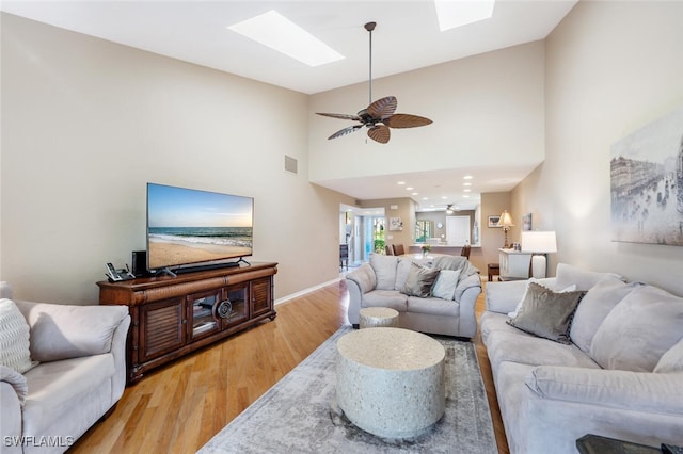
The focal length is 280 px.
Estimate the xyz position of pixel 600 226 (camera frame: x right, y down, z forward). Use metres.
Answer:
(2.43, -0.01, 2.68)

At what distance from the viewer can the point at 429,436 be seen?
5.68 feet

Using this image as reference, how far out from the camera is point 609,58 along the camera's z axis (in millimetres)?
2504

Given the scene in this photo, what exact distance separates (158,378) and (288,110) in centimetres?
433

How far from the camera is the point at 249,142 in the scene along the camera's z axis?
14.3ft

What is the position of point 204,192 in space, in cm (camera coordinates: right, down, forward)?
(-159, -40, 330)

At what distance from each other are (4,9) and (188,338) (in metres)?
3.09

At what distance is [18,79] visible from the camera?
231cm

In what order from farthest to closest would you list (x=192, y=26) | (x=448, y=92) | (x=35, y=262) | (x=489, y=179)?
(x=489, y=179), (x=448, y=92), (x=192, y=26), (x=35, y=262)

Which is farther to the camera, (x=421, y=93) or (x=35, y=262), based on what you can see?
(x=421, y=93)

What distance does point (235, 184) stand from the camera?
13.7 ft

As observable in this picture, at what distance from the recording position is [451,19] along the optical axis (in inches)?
136

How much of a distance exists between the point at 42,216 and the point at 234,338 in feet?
6.94

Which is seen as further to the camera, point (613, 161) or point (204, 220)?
point (204, 220)

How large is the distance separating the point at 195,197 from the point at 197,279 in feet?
3.08

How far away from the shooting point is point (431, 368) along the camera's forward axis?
67.0 inches

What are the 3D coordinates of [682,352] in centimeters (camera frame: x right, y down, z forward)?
(140, 51, 117)

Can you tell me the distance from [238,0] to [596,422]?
150 inches

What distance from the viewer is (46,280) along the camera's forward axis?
2451 millimetres

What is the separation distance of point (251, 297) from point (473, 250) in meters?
6.09

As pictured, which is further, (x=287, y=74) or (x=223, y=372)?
(x=287, y=74)

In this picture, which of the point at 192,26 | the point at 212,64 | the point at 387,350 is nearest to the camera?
the point at 387,350

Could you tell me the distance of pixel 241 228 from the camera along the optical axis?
3.81 meters
